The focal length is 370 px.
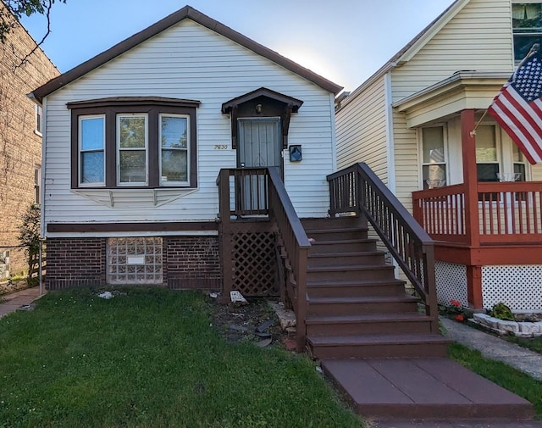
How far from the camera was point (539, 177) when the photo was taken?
8094 millimetres

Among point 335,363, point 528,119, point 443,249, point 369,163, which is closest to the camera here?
point 335,363

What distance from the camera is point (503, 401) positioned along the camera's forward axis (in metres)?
3.15

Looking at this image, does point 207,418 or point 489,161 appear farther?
point 489,161

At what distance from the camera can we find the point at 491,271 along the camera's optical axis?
21.0ft

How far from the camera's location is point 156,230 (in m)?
7.84

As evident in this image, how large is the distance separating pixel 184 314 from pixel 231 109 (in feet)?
14.2

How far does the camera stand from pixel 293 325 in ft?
15.7

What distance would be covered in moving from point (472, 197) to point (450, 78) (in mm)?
2220

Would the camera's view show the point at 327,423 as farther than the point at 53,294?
No

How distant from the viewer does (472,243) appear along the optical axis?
6.35m

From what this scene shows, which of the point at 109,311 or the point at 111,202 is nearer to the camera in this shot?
the point at 109,311

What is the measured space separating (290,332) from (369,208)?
2.58 m

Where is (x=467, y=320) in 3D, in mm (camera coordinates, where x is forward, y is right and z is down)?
(6129, 3255, 1772)

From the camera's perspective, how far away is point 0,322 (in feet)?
18.3

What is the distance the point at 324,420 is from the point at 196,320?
3.05 meters

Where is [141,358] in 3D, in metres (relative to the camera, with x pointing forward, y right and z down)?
(4.03, -1.42, 1.57)

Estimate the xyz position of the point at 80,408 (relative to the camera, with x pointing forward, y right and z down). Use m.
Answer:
(3.00, -1.55, 1.58)

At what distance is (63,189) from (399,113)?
7558 millimetres

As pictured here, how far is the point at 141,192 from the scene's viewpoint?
7781 millimetres

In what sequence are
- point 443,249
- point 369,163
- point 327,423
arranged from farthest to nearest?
1. point 369,163
2. point 443,249
3. point 327,423

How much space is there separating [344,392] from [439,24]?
837 centimetres

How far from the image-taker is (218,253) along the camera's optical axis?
787 cm
